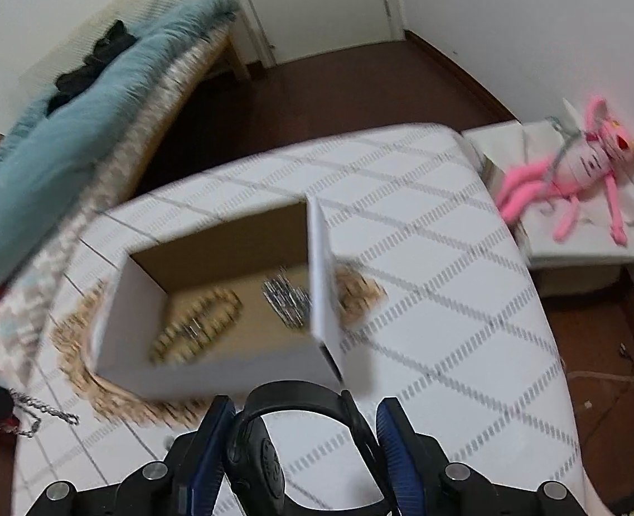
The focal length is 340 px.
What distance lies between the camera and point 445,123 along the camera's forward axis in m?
1.175

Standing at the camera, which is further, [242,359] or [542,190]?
[542,190]

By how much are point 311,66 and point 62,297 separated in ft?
6.297

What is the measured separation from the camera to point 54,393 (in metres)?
0.288

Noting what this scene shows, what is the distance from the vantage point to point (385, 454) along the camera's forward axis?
0.098m

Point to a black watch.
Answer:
(270,464)

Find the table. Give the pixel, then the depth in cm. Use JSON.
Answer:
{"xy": [448, 329], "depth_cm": 23.5}

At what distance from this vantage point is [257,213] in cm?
26.1

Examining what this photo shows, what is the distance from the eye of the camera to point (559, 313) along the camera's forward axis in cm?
62.8

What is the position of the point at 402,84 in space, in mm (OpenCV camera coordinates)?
(400, -829, 1443)

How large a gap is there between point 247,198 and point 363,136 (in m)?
0.164

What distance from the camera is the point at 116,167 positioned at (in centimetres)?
63.5

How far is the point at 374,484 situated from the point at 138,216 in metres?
0.442

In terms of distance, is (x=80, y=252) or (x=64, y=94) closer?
(x=80, y=252)

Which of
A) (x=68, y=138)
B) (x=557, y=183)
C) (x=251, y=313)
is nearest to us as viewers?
(x=251, y=313)

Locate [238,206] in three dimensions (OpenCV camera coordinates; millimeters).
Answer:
(-88, -60, 385)

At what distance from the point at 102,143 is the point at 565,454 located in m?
0.833

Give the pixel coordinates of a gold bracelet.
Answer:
(202, 321)

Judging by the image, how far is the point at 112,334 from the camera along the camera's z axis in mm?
235

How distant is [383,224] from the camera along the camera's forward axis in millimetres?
314
